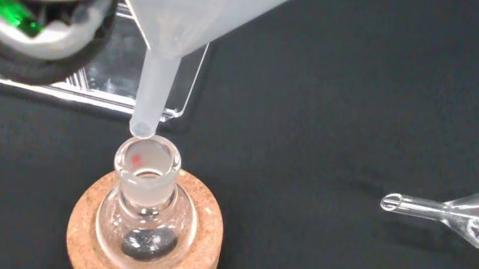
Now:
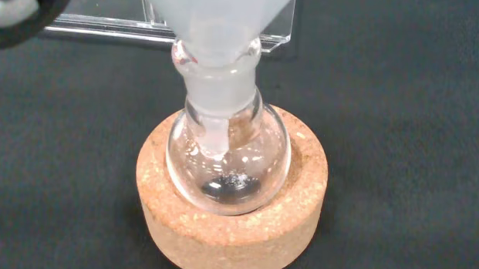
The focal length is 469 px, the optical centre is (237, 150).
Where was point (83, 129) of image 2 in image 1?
[39, 163]
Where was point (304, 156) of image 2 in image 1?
[205, 230]
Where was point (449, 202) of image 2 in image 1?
out of view
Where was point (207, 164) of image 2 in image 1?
[118, 234]
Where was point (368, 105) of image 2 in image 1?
[284, 176]
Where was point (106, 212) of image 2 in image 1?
[44, 245]
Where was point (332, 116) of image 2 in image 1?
[250, 182]
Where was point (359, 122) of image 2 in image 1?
[271, 191]
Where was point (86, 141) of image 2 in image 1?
[40, 176]
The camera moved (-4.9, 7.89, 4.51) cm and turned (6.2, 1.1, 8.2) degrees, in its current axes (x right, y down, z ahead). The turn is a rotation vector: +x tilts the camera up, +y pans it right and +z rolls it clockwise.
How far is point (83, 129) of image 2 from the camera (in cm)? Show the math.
Match in image 1: (39, 163)
Lens distortion: small
Corrected for the turn = (39, 163) rotated by (-6.2, -1.1, -8.2) degrees = (33, 244)
Parallax in y = 244 - 129 = 115 px
Pixels from centre = 244 - 150 = 94 px
Depth = (focal length × move down - pixels from centre × move ahead) / parallax = (469 × 7.89 - 94 × 4.51) / 115 = (3700.41 - 423.94) / 115 = 3276.47 / 115 = 28.5 cm
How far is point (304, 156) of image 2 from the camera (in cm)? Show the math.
Match in image 1: (205, 230)
Lens distortion: small
Corrected for the turn = (205, 230) rotated by (-6.2, -1.1, -8.2) degrees = (211, 288)
Parallax in y = 288 - 156 = 132 px
Pixels from centre = 288 - 150 = 138 px
Depth = (focal length × move down - pixels from centre × move ahead) / parallax = (469 × 7.89 - 138 × 4.51) / 132 = (3700.41 - 622.38) / 132 = 3078.03 / 132 = 23.3 cm
